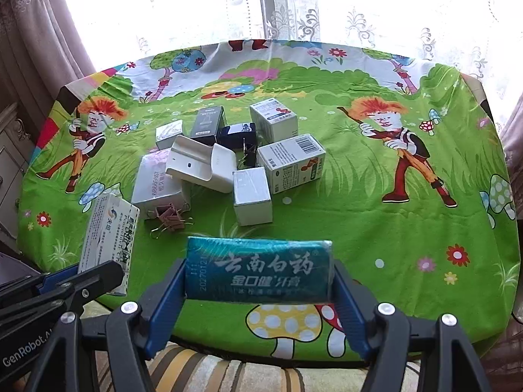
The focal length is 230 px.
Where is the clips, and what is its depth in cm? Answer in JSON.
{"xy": [170, 220], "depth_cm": 23.4}
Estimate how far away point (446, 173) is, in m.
0.257
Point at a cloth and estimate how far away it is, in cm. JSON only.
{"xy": [369, 206], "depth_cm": 24.1}
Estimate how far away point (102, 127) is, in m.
0.419
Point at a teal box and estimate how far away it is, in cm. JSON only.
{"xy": [258, 269], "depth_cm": 9.8}
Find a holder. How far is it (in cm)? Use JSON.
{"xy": [200, 167], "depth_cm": 27.6}
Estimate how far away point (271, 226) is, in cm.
24.1
